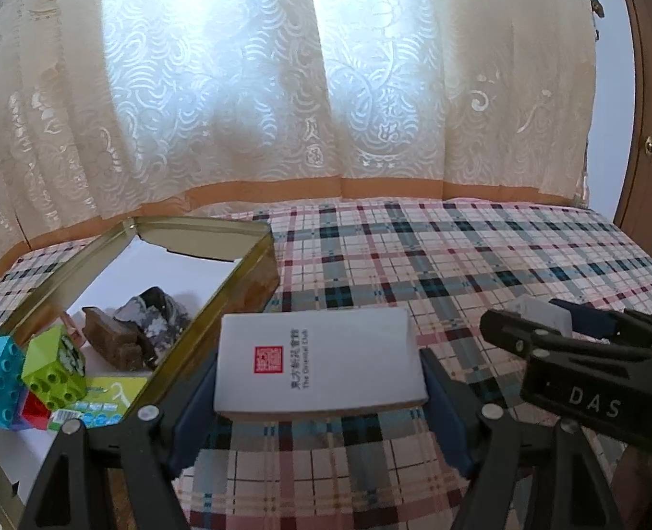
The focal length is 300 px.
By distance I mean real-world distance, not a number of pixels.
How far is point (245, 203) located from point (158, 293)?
240 millimetres

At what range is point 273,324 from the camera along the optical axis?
11.2 cm

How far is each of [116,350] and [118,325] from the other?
29 mm

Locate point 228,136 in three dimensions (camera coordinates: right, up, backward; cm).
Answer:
(-12.5, 16.8, -33.9)

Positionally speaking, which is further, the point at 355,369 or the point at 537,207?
the point at 537,207

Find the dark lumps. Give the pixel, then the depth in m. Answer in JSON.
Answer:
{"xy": [136, 332], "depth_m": 0.155}

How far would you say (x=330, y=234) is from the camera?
12.59 inches

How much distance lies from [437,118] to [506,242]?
0.18 m

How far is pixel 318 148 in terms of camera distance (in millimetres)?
345

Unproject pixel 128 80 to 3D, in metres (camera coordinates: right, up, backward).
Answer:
(-0.234, 0.225, -0.241)

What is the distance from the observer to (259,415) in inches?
3.58

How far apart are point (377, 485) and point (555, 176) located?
0.52m

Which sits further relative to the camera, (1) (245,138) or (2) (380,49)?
(1) (245,138)

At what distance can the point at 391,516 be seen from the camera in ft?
0.32

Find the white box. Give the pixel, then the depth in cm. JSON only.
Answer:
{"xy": [319, 360], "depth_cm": 10.2}

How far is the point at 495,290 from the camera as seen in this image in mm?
232

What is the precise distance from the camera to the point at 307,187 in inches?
14.81

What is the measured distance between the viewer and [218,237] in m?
0.26

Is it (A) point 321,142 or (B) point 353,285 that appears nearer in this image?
(B) point 353,285
